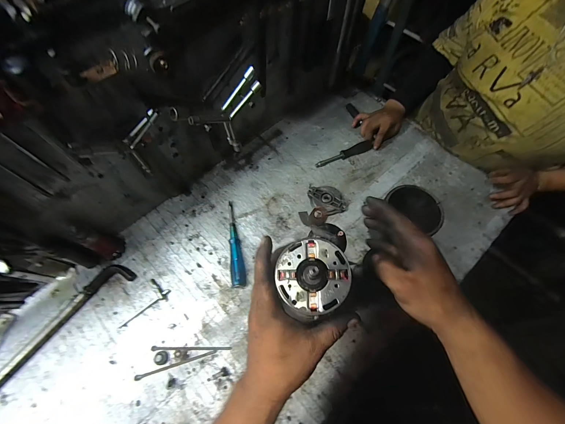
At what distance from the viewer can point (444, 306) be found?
11.11 inches

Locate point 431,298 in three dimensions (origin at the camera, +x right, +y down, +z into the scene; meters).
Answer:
(0.155, 0.090, 0.284)

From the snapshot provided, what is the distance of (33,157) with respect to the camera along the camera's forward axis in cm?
37.2

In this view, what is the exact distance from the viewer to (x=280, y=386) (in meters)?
0.287

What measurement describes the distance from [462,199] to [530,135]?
0.576ft

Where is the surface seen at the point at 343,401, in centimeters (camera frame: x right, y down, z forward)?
(10.9, 33.7, 48.9)

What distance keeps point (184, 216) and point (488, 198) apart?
2.321 feet

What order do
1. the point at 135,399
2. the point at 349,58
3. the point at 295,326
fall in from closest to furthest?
the point at 295,326, the point at 135,399, the point at 349,58

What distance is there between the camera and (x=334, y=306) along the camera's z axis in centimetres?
26.4

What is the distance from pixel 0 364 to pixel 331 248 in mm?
664

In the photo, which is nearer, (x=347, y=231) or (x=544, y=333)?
(x=347, y=231)

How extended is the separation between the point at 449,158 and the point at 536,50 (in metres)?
0.264

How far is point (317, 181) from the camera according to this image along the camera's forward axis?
66.8cm

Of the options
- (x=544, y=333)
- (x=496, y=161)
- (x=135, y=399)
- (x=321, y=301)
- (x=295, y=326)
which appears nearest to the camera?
(x=321, y=301)

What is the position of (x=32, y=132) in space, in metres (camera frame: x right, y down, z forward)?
(-0.312, -0.098, 0.340)

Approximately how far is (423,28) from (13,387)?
1.679 metres

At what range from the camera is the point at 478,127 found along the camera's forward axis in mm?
590

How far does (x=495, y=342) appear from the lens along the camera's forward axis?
11.08 inches

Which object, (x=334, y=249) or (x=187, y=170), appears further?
(x=187, y=170)

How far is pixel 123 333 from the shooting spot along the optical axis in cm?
53.1

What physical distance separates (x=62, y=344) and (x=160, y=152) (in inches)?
16.22

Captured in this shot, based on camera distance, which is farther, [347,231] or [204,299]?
[347,231]

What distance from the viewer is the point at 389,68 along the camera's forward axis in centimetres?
136.3
